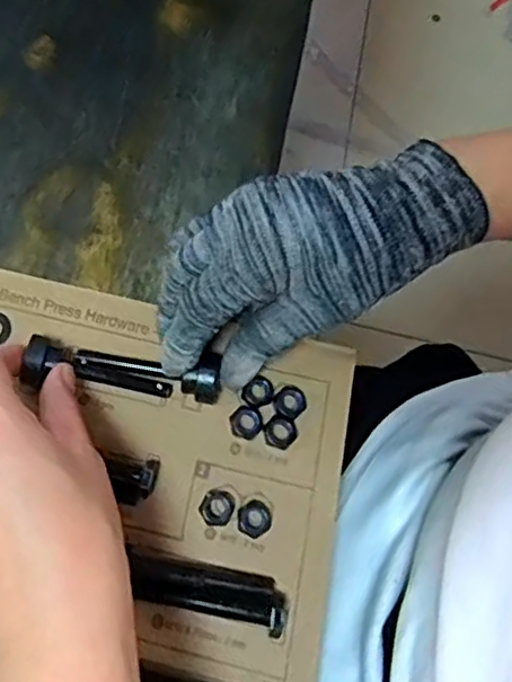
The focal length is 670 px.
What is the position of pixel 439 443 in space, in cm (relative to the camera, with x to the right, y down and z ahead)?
(10.2, 5.5, 41.4)

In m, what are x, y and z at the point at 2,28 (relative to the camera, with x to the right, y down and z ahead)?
(-0.165, -0.204, 0.397)

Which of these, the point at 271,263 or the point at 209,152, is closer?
the point at 271,263

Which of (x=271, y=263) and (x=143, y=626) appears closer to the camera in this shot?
(x=271, y=263)

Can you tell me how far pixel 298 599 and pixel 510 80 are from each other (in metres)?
1.27

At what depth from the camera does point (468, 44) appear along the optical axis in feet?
4.39

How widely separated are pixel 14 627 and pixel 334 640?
0.619ft

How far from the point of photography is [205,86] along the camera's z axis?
0.41 meters

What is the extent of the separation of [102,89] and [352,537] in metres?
0.30

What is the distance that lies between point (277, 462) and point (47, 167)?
0.704 ft

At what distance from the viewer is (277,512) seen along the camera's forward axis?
0.36 metres

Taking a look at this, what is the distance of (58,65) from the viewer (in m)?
0.40

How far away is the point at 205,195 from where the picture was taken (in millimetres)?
395

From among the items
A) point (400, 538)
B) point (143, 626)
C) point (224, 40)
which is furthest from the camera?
point (224, 40)

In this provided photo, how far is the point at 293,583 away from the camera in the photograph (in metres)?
0.35

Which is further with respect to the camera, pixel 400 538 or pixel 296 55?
pixel 296 55

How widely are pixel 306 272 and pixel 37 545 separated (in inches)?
6.11

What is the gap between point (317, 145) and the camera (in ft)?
3.98

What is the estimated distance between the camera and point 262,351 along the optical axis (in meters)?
0.34

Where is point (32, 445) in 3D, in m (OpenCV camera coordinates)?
(-0.089, 0.041, 0.265)

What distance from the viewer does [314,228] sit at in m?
0.30

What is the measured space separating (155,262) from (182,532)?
145mm

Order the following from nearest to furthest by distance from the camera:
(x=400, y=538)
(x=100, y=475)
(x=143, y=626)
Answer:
(x=100, y=475), (x=143, y=626), (x=400, y=538)
